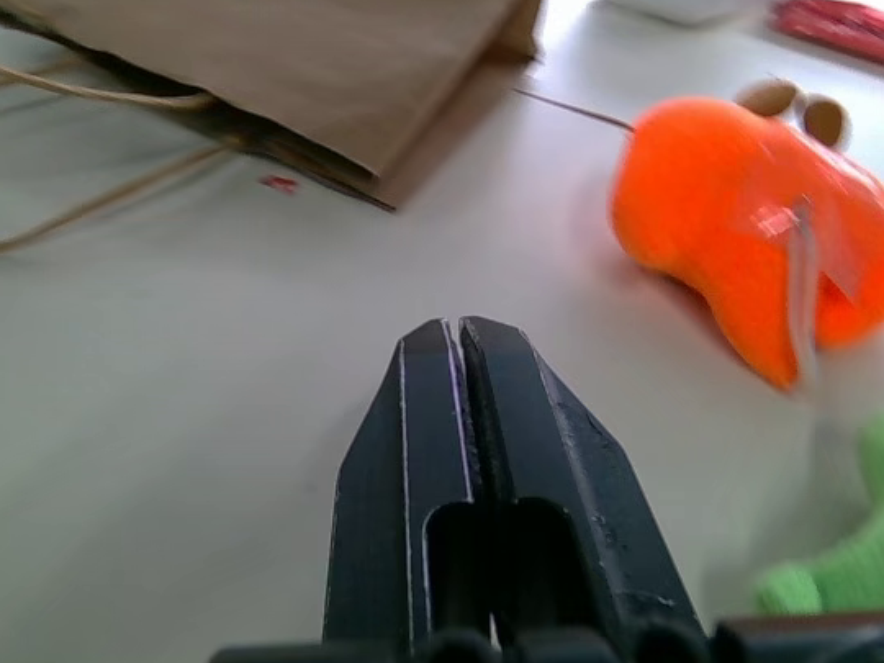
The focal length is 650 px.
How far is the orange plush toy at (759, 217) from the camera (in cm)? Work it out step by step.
True size ~ 8.6 cm
Endpoints: (679, 99), (844, 343)
Apparent size = sqrt((844 - 679)**2 + (343 - 99)**2) = 295 px
Depth = focal length * true size / apparent size = 650 * 8.6 / 295 = 18.9 cm
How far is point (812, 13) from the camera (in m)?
0.429
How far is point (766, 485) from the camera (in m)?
0.153
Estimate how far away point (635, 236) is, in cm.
18.9
